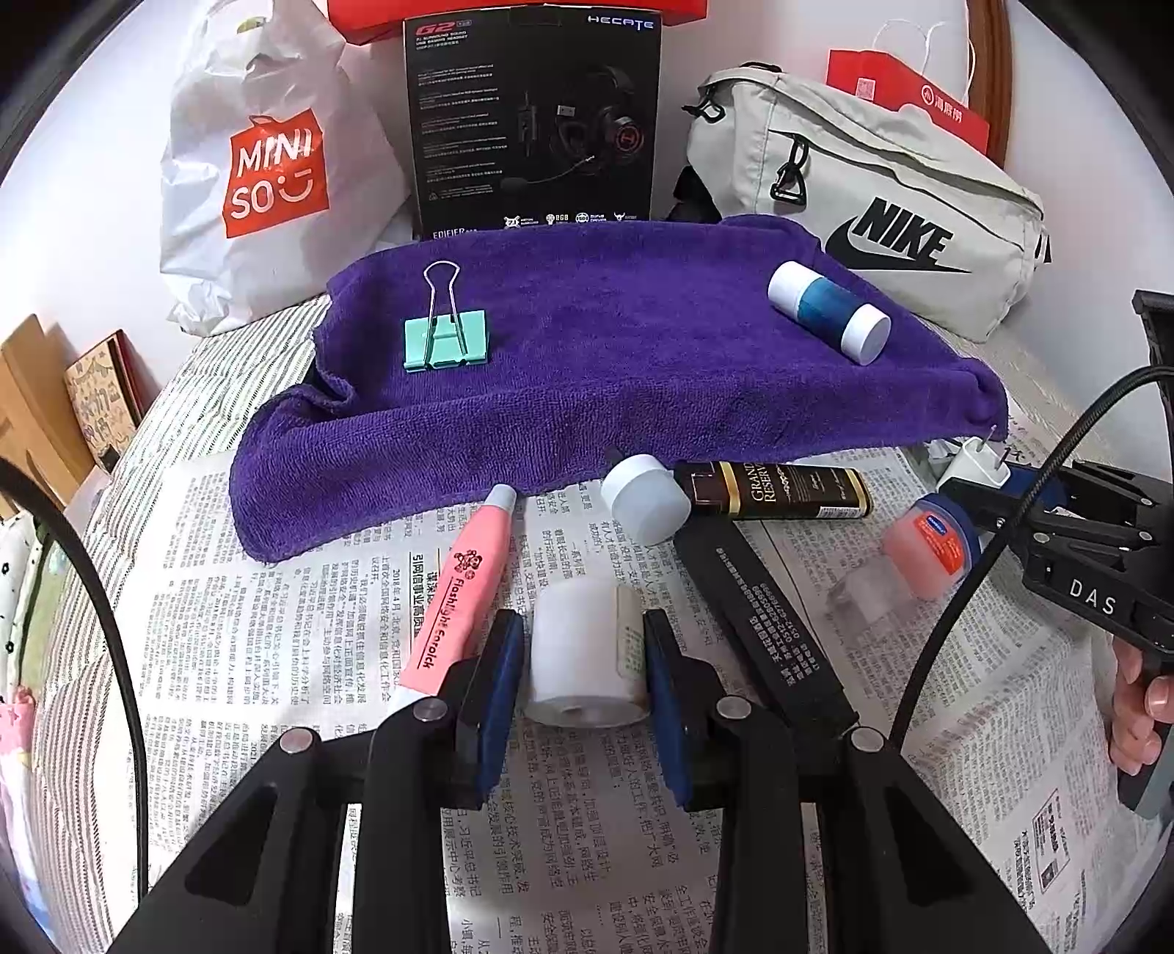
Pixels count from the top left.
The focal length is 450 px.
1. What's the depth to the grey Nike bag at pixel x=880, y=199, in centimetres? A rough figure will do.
Around 24cm.
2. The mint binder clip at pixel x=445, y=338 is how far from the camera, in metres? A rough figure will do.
Around 0.20m.
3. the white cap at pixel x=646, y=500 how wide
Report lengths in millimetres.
Around 28mm.
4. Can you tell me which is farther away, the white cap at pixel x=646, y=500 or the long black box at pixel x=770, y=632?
The white cap.
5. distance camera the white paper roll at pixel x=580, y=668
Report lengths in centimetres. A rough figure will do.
Around 9cm.
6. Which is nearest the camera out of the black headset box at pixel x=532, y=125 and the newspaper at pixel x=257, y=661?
The newspaper.
